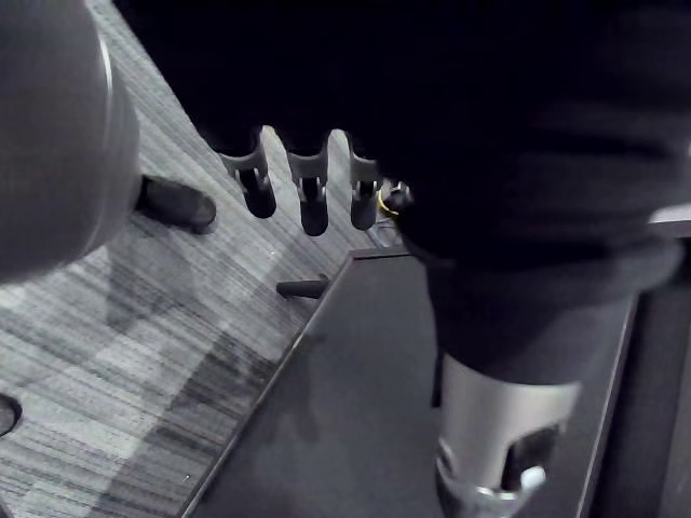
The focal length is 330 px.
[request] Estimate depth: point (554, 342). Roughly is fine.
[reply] roughly 0.08 m
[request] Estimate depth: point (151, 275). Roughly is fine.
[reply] roughly 0.53 m
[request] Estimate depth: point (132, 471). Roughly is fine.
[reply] roughly 0.52 m
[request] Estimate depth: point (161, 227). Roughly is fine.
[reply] roughly 0.54 m
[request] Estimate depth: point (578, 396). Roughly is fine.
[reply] roughly 0.20 m
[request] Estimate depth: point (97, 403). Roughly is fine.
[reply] roughly 0.49 m
